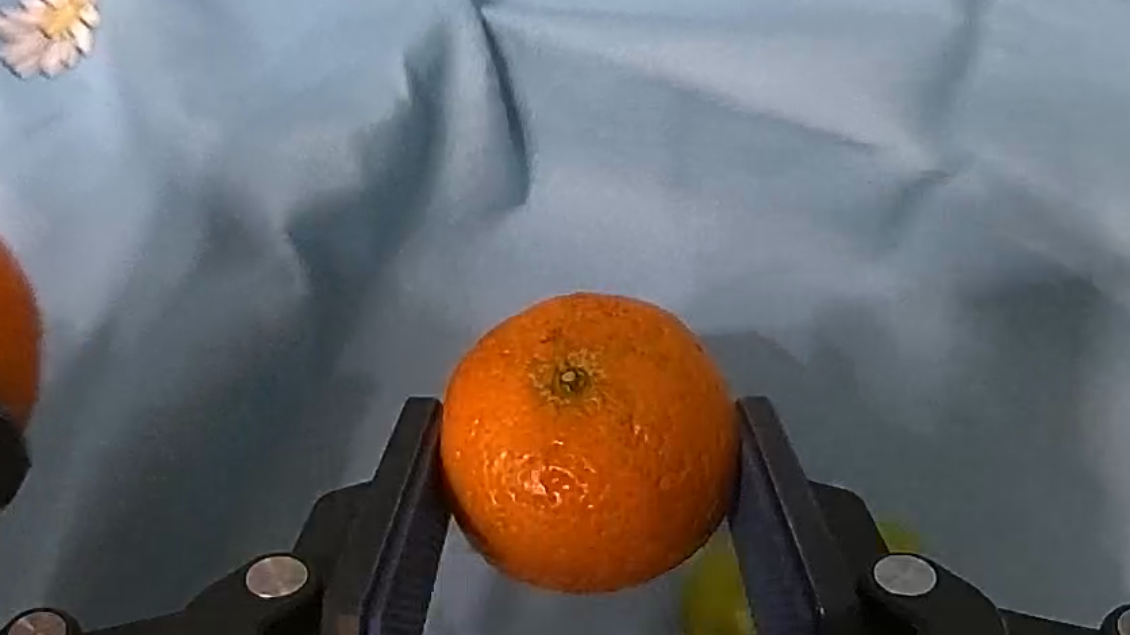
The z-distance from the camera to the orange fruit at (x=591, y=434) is 4 inches.
